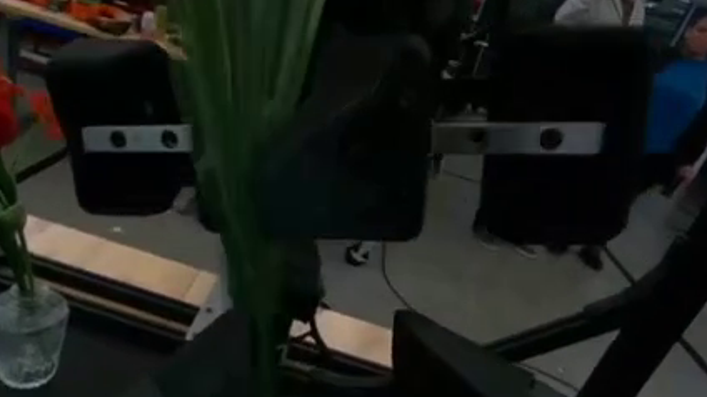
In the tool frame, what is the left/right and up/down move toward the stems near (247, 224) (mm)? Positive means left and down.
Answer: (16, -20)
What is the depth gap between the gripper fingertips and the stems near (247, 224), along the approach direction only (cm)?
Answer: 1.2
